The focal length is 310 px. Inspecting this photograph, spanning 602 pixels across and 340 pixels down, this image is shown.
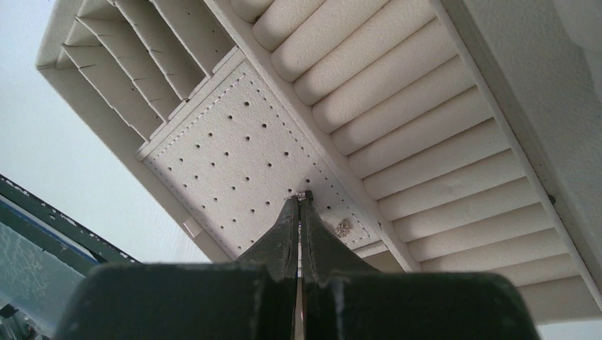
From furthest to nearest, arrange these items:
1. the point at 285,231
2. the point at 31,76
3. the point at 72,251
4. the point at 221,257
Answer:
1. the point at 72,251
2. the point at 31,76
3. the point at 221,257
4. the point at 285,231

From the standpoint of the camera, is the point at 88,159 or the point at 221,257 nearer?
the point at 221,257

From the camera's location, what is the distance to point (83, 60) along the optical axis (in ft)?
0.506

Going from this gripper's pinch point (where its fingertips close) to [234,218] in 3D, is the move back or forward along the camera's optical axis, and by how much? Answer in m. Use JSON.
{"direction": "forward", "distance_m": 0.025}

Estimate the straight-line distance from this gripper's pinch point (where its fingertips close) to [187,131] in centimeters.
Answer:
6.7

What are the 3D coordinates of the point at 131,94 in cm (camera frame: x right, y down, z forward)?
(-9.4, -4.1, 16.5)

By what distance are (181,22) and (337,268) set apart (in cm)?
11.7

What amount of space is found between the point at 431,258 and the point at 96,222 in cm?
40.8

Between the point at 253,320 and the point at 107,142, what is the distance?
0.171 meters

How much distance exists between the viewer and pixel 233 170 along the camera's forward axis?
6.18 inches

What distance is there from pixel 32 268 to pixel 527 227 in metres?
0.734

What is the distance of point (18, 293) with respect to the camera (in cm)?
66.0

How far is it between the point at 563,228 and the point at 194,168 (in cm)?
16.2

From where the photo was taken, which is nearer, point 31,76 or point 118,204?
point 31,76

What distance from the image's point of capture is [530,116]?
0.303ft

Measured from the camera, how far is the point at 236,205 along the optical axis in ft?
0.553

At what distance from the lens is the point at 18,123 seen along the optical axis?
34.0 cm

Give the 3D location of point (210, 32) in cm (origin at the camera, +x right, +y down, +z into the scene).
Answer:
(-4.1, -6.0, 13.3)

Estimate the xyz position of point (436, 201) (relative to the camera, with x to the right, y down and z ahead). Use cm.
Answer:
(5.7, 1.4, 13.1)

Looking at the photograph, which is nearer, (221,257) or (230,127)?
(230,127)

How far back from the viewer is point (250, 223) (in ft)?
0.562

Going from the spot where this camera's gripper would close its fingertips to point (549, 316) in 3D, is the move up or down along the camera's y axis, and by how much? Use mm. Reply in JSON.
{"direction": "down", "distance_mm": 43}

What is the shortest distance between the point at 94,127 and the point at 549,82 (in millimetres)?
198

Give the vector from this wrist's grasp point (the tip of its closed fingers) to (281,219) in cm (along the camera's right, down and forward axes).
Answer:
(-0.7, 0.2, -3.3)

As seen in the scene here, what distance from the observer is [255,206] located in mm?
164

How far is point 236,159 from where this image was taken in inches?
5.99

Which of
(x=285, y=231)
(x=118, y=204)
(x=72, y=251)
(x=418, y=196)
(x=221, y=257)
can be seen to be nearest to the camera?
(x=285, y=231)
